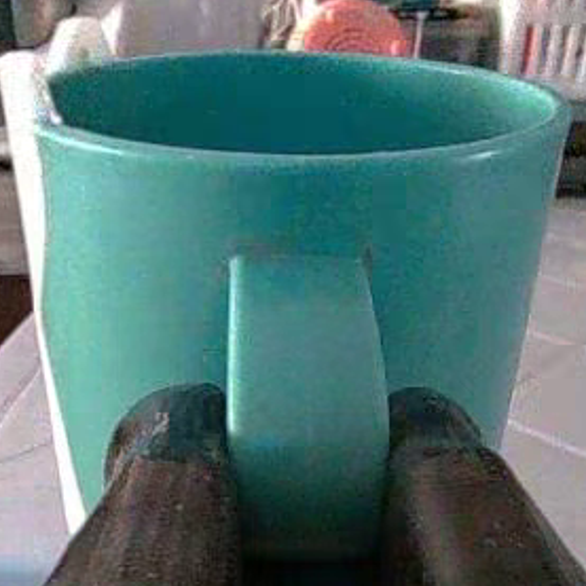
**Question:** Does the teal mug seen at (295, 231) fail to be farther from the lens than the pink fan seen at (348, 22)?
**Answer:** Yes

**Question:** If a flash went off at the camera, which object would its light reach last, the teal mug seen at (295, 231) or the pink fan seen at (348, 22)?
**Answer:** The pink fan

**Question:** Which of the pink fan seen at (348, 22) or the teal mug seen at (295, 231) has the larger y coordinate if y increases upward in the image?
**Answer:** The pink fan

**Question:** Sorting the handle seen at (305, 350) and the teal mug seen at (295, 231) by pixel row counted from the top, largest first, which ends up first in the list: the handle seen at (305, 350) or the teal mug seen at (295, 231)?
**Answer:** The handle

